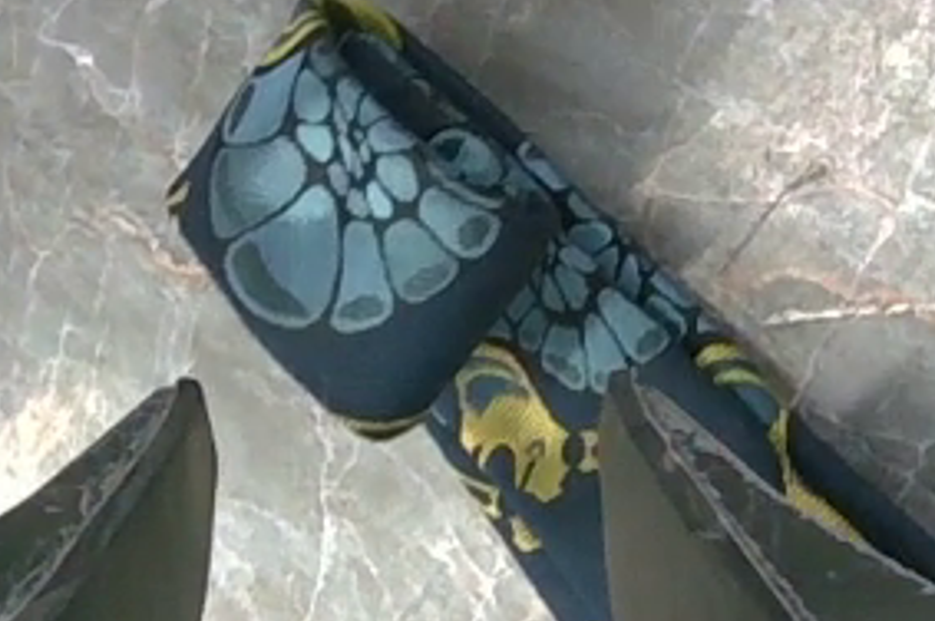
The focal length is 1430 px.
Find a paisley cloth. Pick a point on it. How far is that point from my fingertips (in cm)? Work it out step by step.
Where the fingertips would meet: pixel (403, 416), depth ≈ 15.0 cm
Paisley cloth: pixel (441, 285), depth ≈ 17.3 cm
Forward = object depth - fingertip depth = 17.3 - 15.0 = 2.3 cm
Right of the fingertips ≈ 0.4 cm
Down from the fingertips ≈ -1.3 cm
Distance = √(forward² + right² + down²) = √(2.3² + 0.4² + (-1.3)²) = 2.7 cm
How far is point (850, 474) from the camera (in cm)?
17.4
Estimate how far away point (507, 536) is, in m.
0.202
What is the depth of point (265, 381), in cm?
23.1
